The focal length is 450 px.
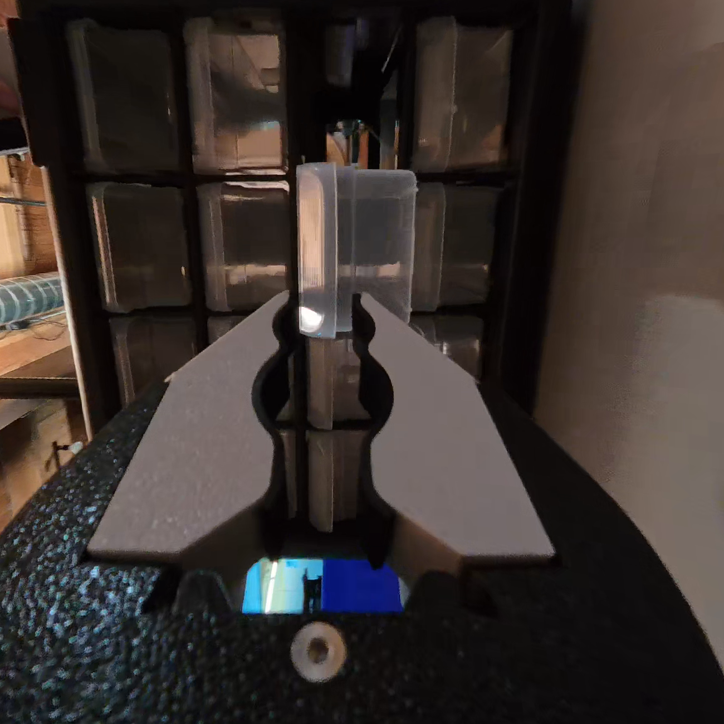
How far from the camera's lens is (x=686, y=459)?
0.129 m

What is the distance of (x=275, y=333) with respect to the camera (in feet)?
0.366

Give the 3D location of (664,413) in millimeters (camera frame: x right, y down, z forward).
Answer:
(85, 14, 137)

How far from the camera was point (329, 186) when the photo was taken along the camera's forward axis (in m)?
0.127

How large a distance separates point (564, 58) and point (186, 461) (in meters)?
0.195

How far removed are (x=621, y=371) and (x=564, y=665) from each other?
0.123 metres

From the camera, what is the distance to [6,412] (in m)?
2.307

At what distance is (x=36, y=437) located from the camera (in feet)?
11.250

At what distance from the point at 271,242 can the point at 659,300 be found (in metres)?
0.145

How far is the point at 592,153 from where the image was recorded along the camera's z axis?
168mm

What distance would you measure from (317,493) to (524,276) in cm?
14.4

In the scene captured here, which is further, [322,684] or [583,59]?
[583,59]

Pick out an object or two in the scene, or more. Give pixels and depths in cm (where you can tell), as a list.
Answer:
- rod (0, 387): 93.7 cm
- clear drawer (372, 238)

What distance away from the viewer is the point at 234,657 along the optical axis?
50mm

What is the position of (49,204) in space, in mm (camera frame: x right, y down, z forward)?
(-131, -67, 173)

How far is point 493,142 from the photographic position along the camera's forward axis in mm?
191

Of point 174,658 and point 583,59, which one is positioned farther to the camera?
point 583,59
